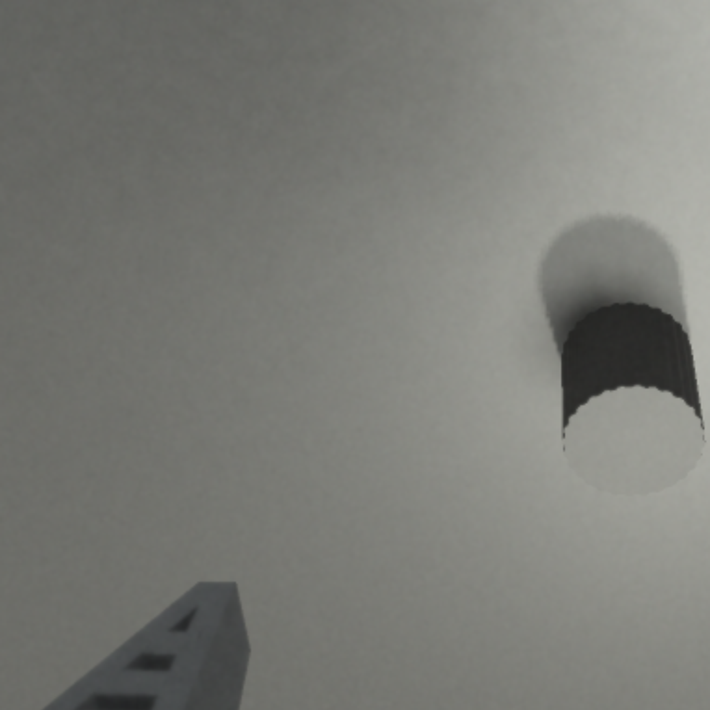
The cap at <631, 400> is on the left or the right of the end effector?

Going by the photo, right.

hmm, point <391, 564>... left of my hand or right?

Should be left.

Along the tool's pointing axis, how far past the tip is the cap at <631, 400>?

The cap at <631, 400> is 3.5 in ahead.

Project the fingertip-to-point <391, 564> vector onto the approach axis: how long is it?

Around 4.7 in to go.

